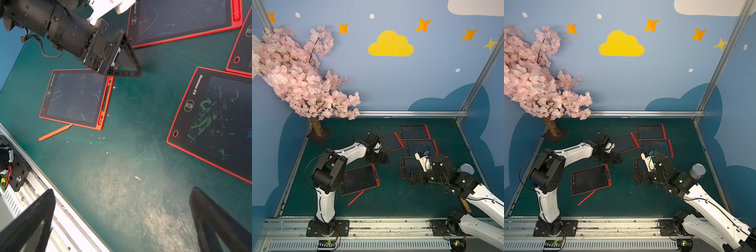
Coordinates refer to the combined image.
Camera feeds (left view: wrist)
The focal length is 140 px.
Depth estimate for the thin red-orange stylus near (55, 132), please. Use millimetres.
373mm from the camera.
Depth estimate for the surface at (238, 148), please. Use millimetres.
224mm from the camera.
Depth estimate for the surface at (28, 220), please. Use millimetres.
71mm from the camera.
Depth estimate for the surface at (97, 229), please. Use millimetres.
280mm from the camera.
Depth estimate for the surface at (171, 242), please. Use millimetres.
233mm from the camera.
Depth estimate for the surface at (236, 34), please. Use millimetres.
256mm from the camera.
